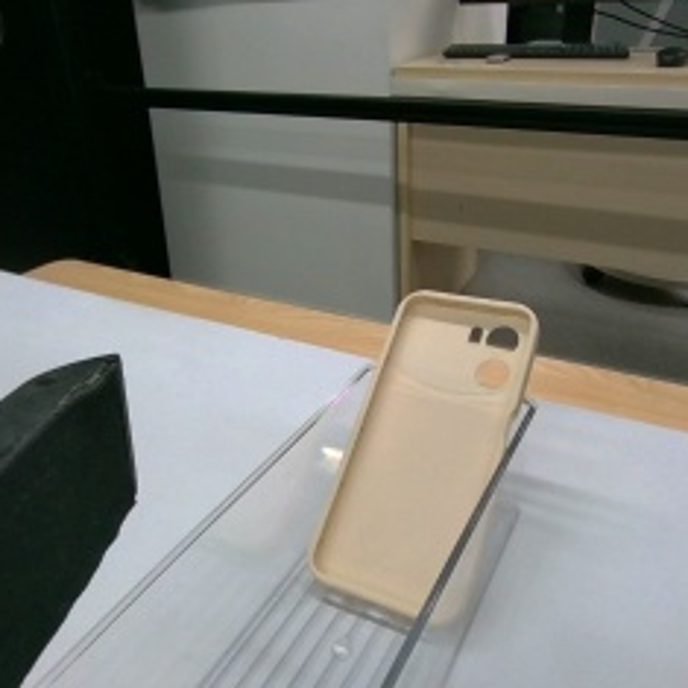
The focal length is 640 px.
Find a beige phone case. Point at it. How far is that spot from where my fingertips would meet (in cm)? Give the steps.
Where the fingertips would meet: at (423, 372), depth: about 11.2 cm
Beige phone case: at (446, 393), depth: about 34.2 cm
Forward = object depth - fingertip depth = 34.2 - 11.2 = 23.0 cm
Right of the fingertips: about 3.0 cm
Down from the fingertips: about 2.5 cm
Straight-line distance = sqrt(forward^2 + right^2 + down^2) = sqrt(23.0^2 + 3.0^2 + 2.5^2) = 23.3 cm
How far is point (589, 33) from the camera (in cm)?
167.0
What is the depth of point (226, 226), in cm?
189.2
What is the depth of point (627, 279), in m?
1.984
